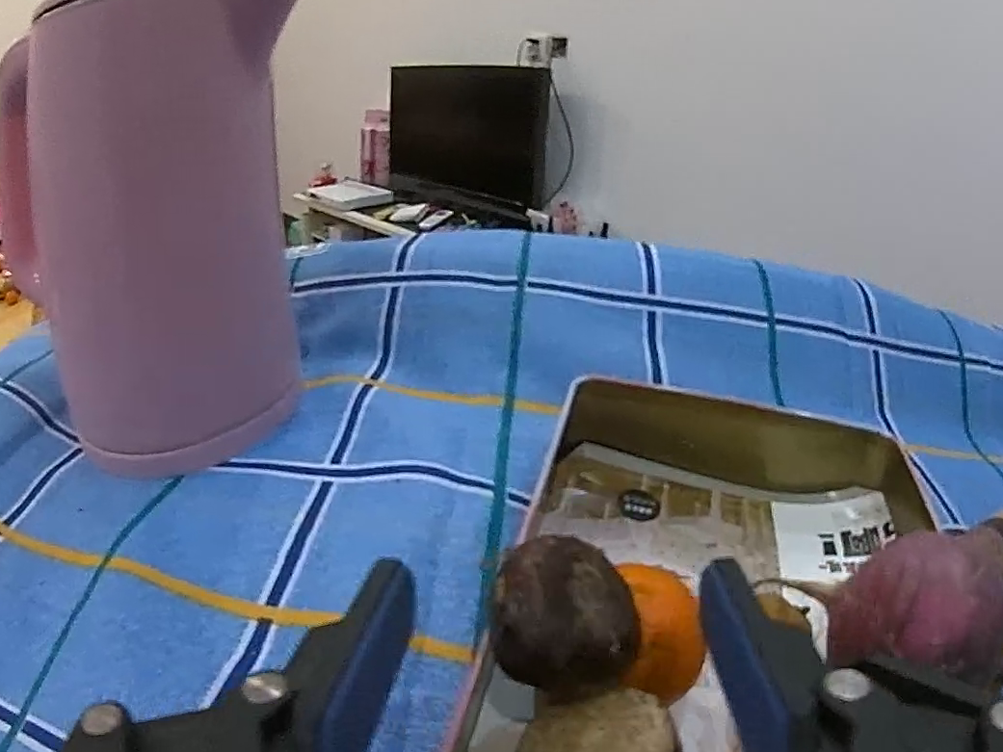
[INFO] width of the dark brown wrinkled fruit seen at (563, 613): 0.034 metres
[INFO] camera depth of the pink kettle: 0.166 metres
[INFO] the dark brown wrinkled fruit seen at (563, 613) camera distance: 0.125 metres
